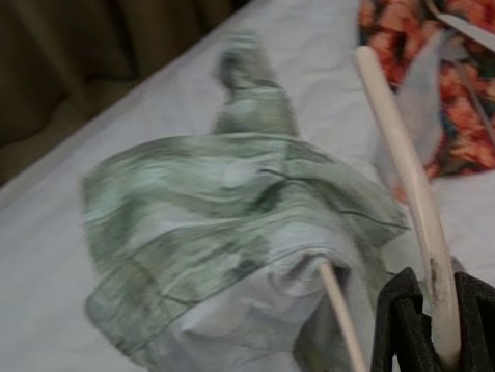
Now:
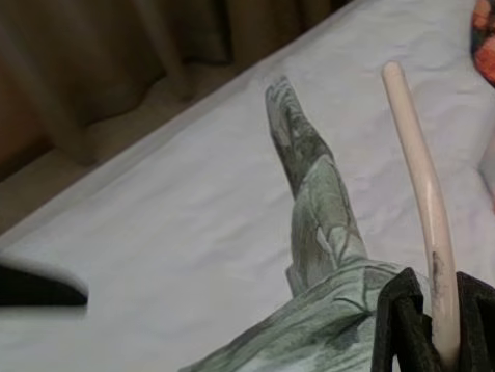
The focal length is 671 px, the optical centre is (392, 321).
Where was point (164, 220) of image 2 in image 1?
[66, 238]
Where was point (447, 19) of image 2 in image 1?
[334, 20]
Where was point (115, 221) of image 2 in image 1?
[16, 243]
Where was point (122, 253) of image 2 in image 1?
[25, 273]
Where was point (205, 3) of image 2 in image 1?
[104, 18]
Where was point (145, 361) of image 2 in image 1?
out of view
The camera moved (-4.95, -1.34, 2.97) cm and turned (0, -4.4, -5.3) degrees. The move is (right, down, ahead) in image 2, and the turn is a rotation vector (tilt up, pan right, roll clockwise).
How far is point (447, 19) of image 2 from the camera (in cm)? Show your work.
Match in image 1: (334, 20)
Lens distortion: small
Without the rotation = (334, 20) rotated by (0, 4.4, 5.3) degrees = (414, 19)
Disparity in x = 414 - 447 = -33 px
Pixels from centre = 414 - 392 = 22 px
Depth = (focal length * move right - pixels from centre * move ahead) / disparity = (671 * (-4.95) - 22 * 2.97) / (-33) = (-3321.45 - 65.34) / (-33) = -3386.79 / (-33) = 102.6 cm
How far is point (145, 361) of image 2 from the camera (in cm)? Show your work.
Match in image 1: out of view, so can't triangulate
Depth by eye ≈ 80.2 cm
